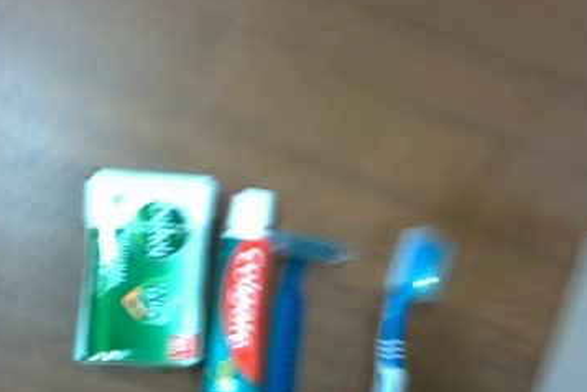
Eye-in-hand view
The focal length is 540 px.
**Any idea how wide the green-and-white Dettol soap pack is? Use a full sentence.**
To fit around the green-and-white Dettol soap pack, the fingers should spread 5.5 cm.

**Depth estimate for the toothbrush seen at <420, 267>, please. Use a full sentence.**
In camera coordinates, the toothbrush seen at <420, 267> has a depth of 28.1 cm.

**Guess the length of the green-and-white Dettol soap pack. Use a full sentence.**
Judging from the image, the green-and-white Dettol soap pack is about 8.9 cm long.

